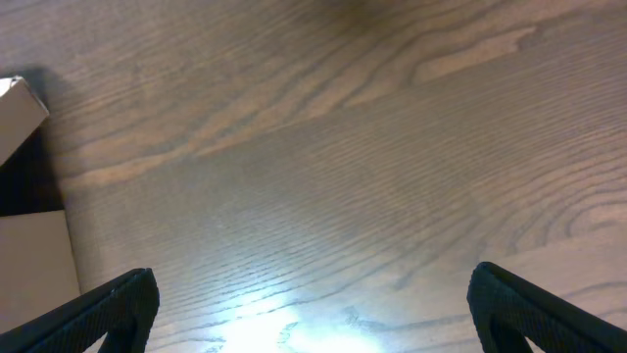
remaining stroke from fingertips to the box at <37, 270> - 5.6 in
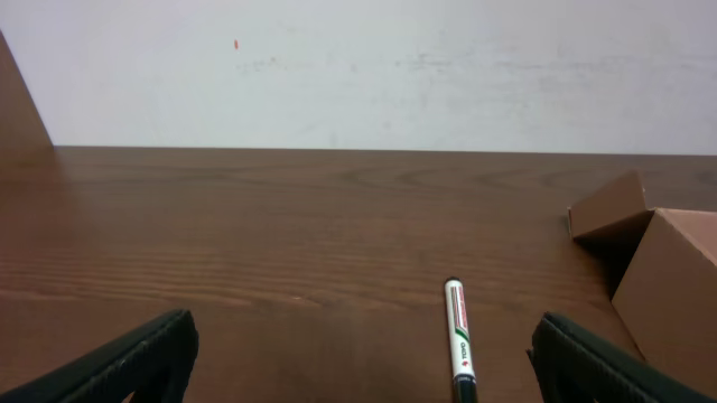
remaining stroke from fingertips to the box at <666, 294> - 5.0 in
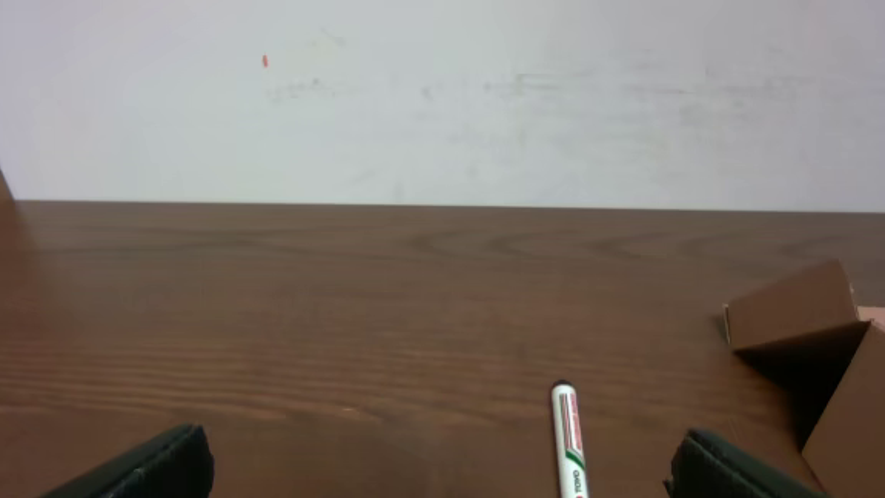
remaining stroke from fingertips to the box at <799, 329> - 7.3 in
